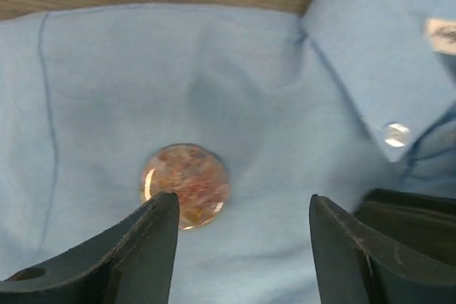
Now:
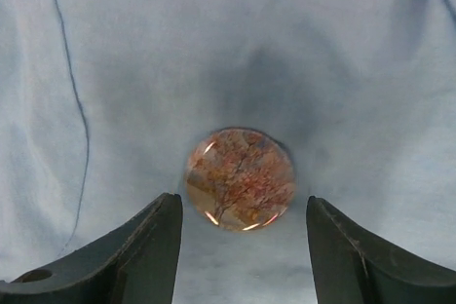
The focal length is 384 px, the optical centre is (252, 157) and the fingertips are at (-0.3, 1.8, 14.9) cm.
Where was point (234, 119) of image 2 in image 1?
[177, 137]
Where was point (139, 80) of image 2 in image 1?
[104, 108]
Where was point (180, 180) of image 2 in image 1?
[136, 191]
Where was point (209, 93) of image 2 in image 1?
[159, 116]
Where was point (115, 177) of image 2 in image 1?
[80, 193]
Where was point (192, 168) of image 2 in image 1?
[146, 179]
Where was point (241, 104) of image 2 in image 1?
[182, 125]
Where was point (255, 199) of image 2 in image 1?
[198, 200]
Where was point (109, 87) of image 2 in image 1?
[79, 114]
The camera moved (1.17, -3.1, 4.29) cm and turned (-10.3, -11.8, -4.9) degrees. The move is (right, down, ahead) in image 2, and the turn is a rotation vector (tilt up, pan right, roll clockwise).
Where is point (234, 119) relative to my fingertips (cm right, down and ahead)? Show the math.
In image 1: (177, 137)
Lens distortion: small
Corrected for the turn = (177, 137) rotated by (10.3, 11.8, 4.9) degrees = (261, 64)
Parallax in y = 64 - 119 = -55 px
Pixels from centre = 64 - 157 = -93 px
Depth = (focal length · move down - pixels from centre · move ahead) / parallax = (384 · (-3.1) - (-93) · 4.29) / (-55) = (-1190.4 - (-398.97)) / (-55) = -791.43 / (-55) = 14.4 cm
Right of the camera = (x - centre x) · depth / focal length = (234 - 252) · 14.4 / 384 = -0.7 cm
Down from the camera = (y - centre y) · depth / focal length = (119 - 157) · 14.4 / 384 = -1.4 cm
From the fingertips = (right, down, depth) - fingertips = (-0.7, -1.4, 14.4) - (-0.3, 1.8, 14.9) = (-0.4, -3.2, -0.5) cm
Would the fingertips close on that exact spot? no
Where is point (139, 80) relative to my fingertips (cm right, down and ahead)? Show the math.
In image 1: (104, 108)
Lens distortion: small
Corrected for the turn = (104, 108) rotated by (10.3, 11.8, 4.9) degrees = (193, 31)
Parallax in x = 193 - 139 = 54 px
Pixels from centre = 193 - 252 = -59 px
Depth = (focal length · move right - pixels from centre · move ahead) / parallax = (384 · 1.17 - (-59) · 4.29) / 54 = (449.28 - (-253.11)) / 54 = 702.39 / 54 = 13.0 cm
Right of the camera = (x - centre x) · depth / focal length = (139 - 252) · 13.0 / 384 = -3.8 cm
Down from the camera = (y - centre y) · depth / focal length = (80 - 157) · 13.0 / 384 = -2.6 cm
From the fingertips = (right, down, depth) - fingertips = (-3.8, -2.6, 13.0) - (-0.3, 1.8, 14.9) = (-3.5, -4.4, -1.9) cm
Would the fingertips close on that exact spot? no
